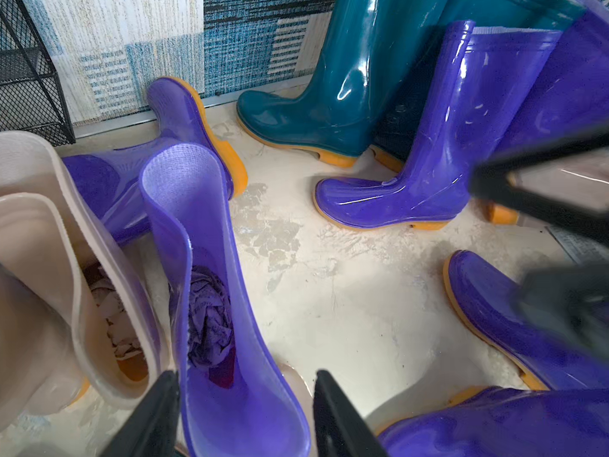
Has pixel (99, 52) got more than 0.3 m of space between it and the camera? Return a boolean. true
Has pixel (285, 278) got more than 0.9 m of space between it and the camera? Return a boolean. false
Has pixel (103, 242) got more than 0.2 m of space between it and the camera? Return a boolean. false
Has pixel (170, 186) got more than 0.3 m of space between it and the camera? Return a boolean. false
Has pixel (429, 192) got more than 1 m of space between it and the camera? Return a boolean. false
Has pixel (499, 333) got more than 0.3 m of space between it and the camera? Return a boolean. true
